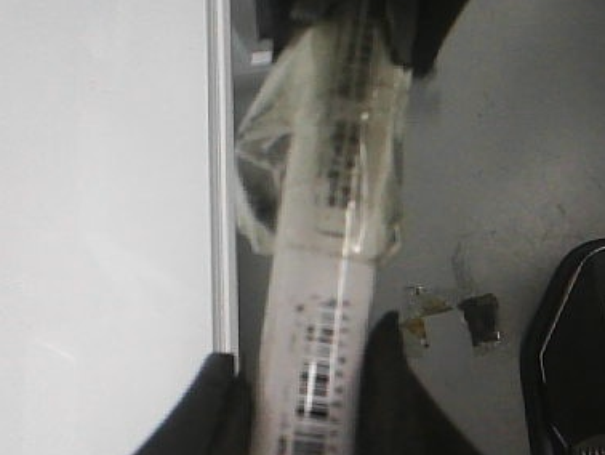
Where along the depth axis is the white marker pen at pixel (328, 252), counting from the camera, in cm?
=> roughly 11.0 centimeters
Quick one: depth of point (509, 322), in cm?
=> roughly 106.8 centimeters
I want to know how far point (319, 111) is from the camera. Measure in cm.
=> roughly 11.7 centimeters
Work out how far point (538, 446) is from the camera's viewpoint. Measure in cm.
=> roughly 98.8 centimeters
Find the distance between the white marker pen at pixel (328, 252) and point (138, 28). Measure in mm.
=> roughly 350 millimeters
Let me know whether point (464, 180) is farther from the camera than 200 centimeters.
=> no
